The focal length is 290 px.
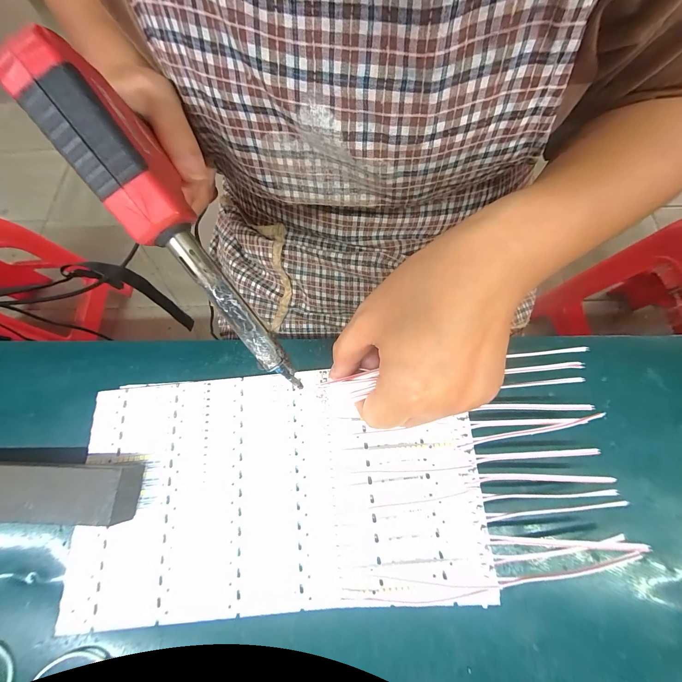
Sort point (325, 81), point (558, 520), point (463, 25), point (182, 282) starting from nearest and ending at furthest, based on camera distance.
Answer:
point (463, 25), point (325, 81), point (558, 520), point (182, 282)

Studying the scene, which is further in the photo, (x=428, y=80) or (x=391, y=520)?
(x=391, y=520)

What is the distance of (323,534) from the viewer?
18.0cm

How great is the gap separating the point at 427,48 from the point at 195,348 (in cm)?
23.0

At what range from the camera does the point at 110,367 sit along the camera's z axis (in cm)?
22.8

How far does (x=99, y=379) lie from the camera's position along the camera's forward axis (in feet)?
0.736

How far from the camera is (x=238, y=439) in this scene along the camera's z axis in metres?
0.201

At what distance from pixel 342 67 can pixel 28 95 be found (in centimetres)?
12.8

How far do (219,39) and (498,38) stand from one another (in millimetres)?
128

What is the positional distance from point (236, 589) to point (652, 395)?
31.1 cm

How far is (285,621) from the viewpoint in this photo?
17.3 cm

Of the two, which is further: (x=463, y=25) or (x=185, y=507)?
(x=185, y=507)

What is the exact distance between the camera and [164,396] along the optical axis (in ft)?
0.688

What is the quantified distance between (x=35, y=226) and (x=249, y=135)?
5.273ft

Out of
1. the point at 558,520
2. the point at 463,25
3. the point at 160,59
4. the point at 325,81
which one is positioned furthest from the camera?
the point at 558,520

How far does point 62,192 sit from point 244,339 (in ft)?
5.482

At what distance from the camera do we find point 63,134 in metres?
0.116

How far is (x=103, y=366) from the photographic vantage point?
0.749 feet

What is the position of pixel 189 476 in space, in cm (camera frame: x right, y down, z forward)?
(-10.2, 9.1, 19.3)

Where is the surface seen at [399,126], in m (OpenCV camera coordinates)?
(0.030, -0.108, 0.145)

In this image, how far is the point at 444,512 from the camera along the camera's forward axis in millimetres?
181

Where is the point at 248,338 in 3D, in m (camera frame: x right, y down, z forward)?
(-0.051, -0.001, 0.159)

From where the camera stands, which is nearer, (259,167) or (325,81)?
(325,81)
